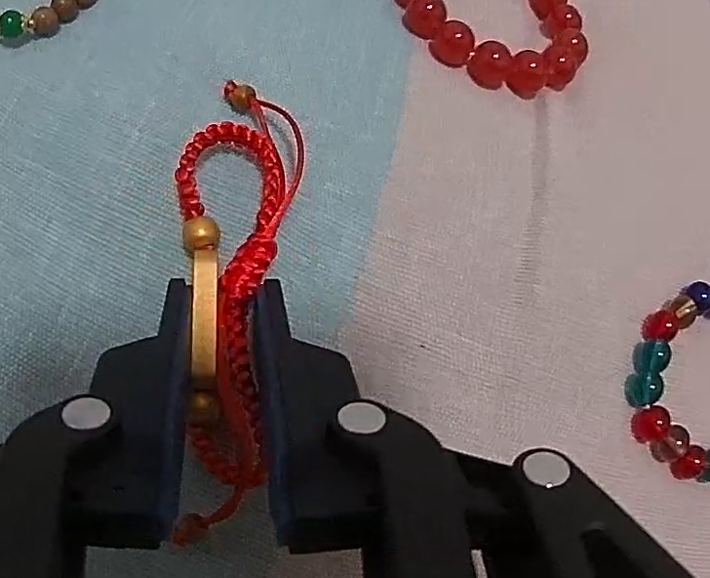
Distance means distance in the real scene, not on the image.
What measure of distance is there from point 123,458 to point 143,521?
0.010 metres

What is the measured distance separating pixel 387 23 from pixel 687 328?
0.443 ft

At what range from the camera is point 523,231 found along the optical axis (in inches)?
6.41

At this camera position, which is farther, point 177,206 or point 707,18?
point 707,18

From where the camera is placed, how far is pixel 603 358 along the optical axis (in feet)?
0.510

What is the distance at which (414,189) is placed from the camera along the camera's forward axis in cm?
15.9

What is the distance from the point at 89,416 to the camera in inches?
3.05

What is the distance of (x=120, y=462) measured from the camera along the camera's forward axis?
7.5cm

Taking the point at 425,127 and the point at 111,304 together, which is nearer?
the point at 111,304

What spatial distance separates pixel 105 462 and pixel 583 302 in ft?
0.425

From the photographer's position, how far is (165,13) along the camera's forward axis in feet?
0.518

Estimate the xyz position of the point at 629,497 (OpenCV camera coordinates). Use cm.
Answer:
(7.5, 5.9, 14.4)

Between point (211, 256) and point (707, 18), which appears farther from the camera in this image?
point (707, 18)

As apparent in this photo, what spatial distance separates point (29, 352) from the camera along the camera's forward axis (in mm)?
119

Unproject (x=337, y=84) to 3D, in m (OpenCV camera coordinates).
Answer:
(-0.004, -0.058, 0.165)

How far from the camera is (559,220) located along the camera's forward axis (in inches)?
6.58

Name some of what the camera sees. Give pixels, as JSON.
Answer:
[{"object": "red bead bracelet", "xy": [491, 15]}, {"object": "red braided cord bracelet", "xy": [237, 239]}]

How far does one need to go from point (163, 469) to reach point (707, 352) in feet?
0.528
